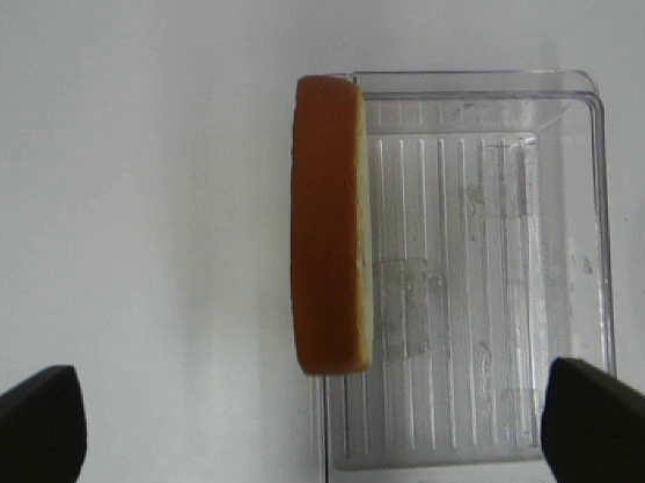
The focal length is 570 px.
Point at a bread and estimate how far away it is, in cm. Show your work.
Location: (330, 203)
Edges: (326, 76), (333, 374)
Span in the image = sqrt((333 - 326)**2 + (374 - 76)**2) = 298 px
Real span ~ 9.1 cm
Distance = focal length * real span / span in the image = 570 * 9.1 / 298 = 17.4 cm
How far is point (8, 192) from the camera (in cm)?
28.6
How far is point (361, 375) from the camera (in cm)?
29.6
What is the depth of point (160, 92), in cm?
29.4
